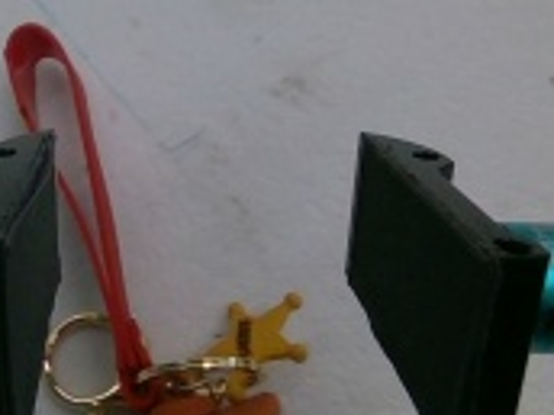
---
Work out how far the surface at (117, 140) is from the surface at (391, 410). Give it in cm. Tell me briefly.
I'd say 10.0 cm.
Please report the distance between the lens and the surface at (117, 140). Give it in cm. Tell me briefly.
I'd estimate 19.6 cm.
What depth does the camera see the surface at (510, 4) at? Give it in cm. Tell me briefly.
Roughly 23.0 cm.
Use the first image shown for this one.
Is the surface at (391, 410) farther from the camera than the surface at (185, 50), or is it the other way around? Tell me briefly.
It would be the surface at (185, 50).
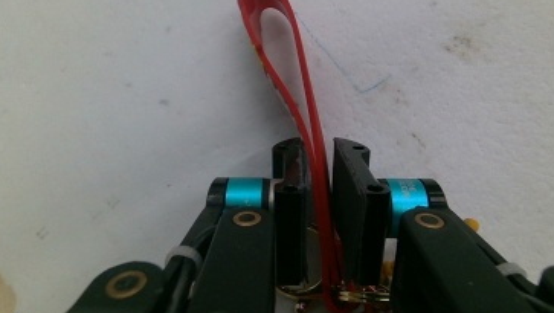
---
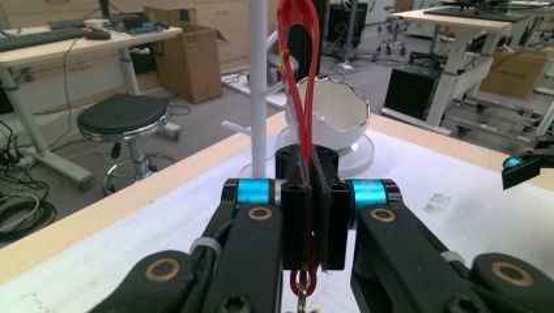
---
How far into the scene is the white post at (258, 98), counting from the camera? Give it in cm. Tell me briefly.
It's 33.4 cm away.
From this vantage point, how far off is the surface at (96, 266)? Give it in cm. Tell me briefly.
The camera is 29.2 cm from the surface at (96, 266).
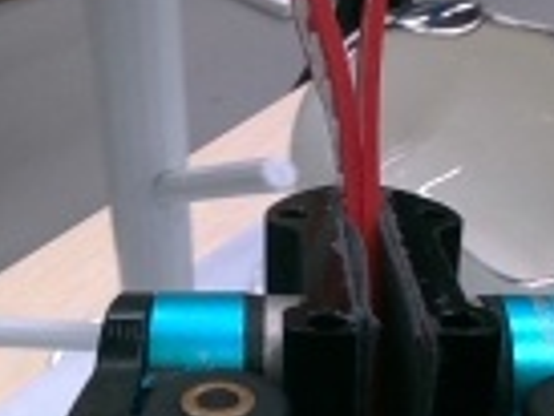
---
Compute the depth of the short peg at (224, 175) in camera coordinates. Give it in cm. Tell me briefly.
Maybe 17.8 cm.
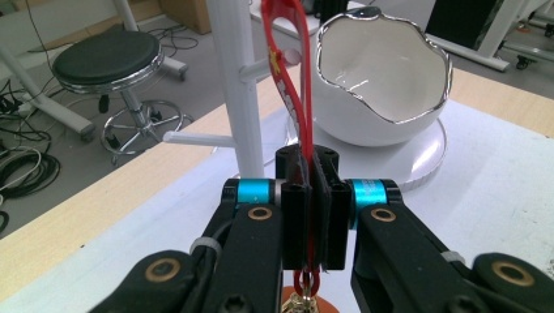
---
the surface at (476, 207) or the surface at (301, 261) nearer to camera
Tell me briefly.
It's the surface at (301, 261).
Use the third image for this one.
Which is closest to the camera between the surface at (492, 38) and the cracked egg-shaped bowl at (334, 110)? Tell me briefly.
I'd say the cracked egg-shaped bowl at (334, 110).
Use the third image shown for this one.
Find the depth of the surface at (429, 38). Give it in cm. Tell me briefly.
Close to 428.8 cm.
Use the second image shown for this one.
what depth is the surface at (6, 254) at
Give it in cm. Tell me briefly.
Depth: 11.7 cm.
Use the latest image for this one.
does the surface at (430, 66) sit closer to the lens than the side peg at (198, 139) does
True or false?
false
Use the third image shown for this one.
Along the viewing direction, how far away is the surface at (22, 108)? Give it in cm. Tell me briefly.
It's 132.9 cm away.
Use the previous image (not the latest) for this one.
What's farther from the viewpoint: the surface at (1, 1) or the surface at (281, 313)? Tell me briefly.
The surface at (1, 1), I'd say.
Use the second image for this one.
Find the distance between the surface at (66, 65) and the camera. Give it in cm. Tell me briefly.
It's roughly 13.2 cm from the lens.
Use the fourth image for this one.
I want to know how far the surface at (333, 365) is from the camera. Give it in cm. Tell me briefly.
It's roughly 8.1 cm from the lens.
